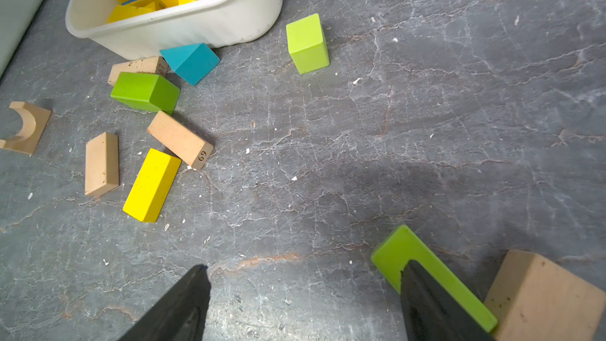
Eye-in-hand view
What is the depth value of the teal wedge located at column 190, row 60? 24.2 cm.
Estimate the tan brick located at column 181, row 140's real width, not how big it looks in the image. 2.5 cm.
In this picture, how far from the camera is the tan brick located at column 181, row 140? 23.0 cm.
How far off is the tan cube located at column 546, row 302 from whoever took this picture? 11.4 cm.
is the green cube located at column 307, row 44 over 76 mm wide No.
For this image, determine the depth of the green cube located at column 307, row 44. 19.8 cm.
